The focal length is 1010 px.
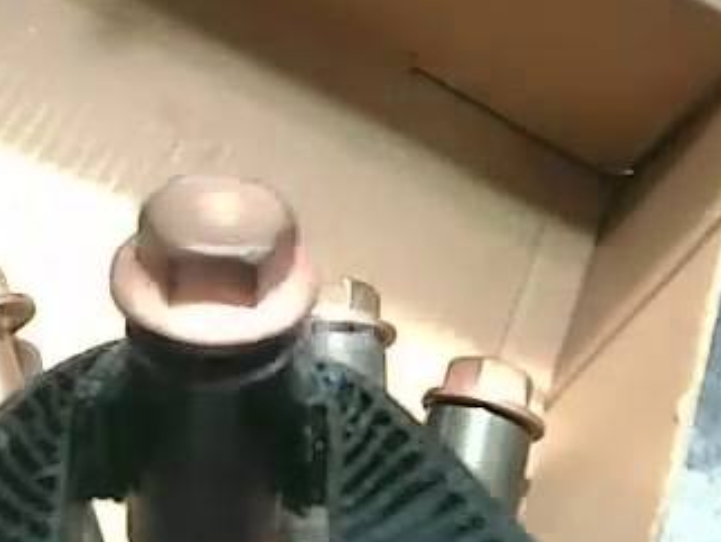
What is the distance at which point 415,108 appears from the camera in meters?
0.21

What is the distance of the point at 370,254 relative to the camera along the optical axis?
197mm

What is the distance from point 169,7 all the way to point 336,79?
3.9cm

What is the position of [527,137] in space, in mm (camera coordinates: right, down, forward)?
(35, -28, 217)

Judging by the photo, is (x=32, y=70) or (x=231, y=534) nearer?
(x=231, y=534)

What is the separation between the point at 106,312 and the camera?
0.18 m

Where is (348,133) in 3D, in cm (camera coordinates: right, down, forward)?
(-0.2, -2.8, 20.6)

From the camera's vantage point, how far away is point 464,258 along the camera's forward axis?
20.2cm

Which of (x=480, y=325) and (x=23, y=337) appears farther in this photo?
(x=480, y=325)

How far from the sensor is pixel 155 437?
0.11 m

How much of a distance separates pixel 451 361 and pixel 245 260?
0.289ft

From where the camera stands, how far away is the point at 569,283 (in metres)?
0.21

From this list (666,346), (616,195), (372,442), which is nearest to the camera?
(372,442)

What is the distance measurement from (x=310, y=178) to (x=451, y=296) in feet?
0.12

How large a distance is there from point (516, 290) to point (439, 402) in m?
0.04

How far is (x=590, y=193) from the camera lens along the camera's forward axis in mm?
216

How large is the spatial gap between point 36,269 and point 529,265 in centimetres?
9.5

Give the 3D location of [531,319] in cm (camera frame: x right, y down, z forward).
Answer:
(3.3, 0.9, 20.0)

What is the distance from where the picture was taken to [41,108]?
0.621ft

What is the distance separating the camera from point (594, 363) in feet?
0.59

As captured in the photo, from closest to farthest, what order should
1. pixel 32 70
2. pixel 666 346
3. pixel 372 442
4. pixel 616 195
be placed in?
pixel 372 442
pixel 666 346
pixel 32 70
pixel 616 195

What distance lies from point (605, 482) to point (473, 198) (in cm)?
7.0

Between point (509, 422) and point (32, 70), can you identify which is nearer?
point (509, 422)
